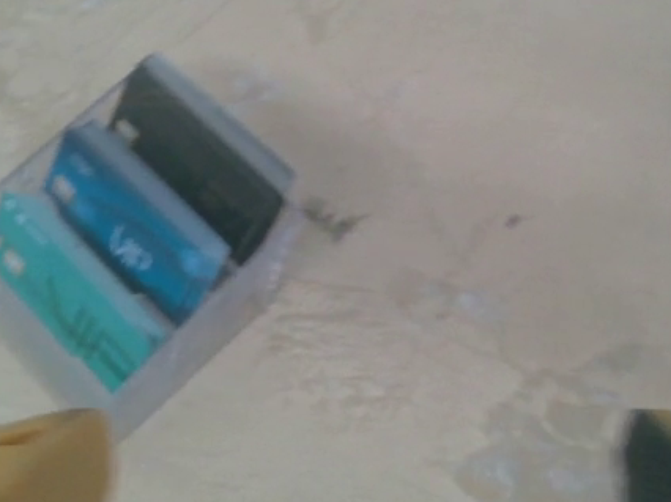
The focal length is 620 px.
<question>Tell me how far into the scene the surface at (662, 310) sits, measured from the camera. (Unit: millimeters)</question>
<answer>It's 318 mm away.</answer>
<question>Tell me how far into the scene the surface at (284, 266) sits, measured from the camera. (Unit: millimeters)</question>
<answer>It's 311 mm away.</answer>
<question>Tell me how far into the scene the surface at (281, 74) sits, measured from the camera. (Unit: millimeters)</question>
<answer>It's 356 mm away.</answer>
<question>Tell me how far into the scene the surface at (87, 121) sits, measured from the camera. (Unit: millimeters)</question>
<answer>It's 268 mm away.</answer>
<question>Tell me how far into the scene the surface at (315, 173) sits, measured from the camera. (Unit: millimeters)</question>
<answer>It's 333 mm away.</answer>
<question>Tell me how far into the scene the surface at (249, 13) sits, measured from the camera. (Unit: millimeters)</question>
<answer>It's 372 mm away.</answer>
